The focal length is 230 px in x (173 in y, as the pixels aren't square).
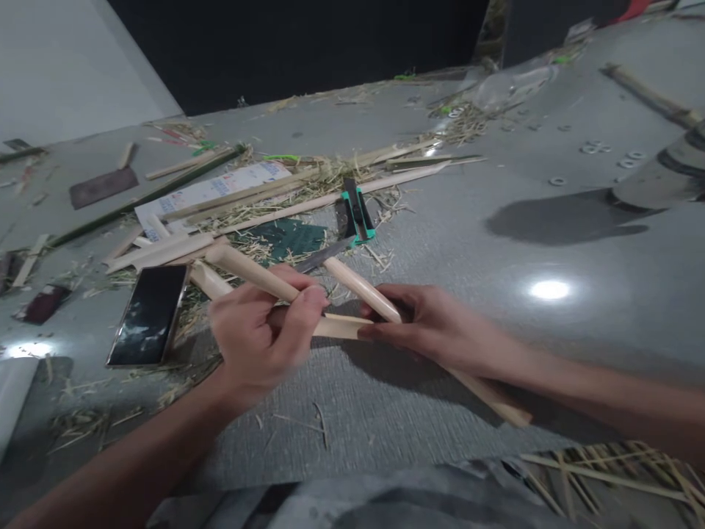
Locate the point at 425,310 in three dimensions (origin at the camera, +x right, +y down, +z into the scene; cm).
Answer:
(6.2, 5.3, 20.6)

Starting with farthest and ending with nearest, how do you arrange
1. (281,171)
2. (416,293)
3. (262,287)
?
(281,171), (416,293), (262,287)

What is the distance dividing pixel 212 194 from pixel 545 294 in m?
0.512

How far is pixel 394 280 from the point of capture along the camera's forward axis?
0.973 feet

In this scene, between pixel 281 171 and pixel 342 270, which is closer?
pixel 342 270

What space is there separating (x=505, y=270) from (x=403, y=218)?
156mm

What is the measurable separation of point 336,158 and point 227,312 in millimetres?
411

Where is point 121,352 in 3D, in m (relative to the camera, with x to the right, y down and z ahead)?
(-0.274, 0.139, 0.248)

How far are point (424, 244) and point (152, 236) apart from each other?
0.423 m

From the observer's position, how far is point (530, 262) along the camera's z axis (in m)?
0.306

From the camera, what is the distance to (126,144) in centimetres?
49.7

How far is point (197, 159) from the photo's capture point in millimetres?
453

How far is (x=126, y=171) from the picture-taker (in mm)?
454

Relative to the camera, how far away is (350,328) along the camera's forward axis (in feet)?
0.741

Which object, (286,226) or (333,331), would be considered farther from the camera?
(286,226)

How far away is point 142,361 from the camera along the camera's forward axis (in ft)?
0.791

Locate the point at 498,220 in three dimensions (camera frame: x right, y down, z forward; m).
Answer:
(0.199, -0.080, 0.341)

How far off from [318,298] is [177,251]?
0.991ft

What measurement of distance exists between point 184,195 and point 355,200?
12.14 inches

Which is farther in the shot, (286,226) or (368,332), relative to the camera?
(286,226)

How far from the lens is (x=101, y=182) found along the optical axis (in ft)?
1.427

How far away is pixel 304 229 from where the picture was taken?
345mm

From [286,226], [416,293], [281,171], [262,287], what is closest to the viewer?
[262,287]
